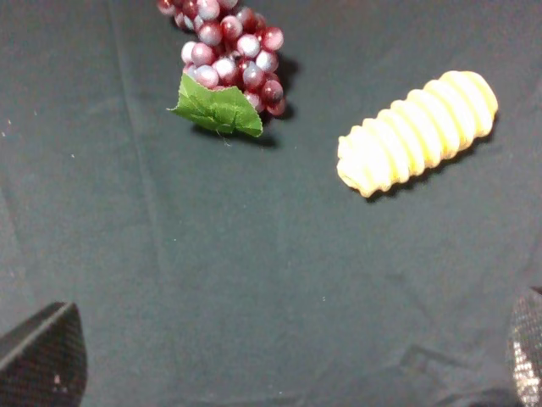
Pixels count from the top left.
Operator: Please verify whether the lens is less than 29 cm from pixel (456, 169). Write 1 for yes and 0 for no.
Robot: 0
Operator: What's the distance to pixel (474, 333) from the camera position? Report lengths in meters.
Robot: 0.416 m
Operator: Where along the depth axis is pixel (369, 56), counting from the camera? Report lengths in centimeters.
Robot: 47.7 cm
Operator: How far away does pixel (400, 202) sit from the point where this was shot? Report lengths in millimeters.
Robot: 443 mm
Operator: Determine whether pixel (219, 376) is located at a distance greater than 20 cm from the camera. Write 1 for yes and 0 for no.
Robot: 1
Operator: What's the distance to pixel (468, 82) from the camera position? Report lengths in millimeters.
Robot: 431 mm
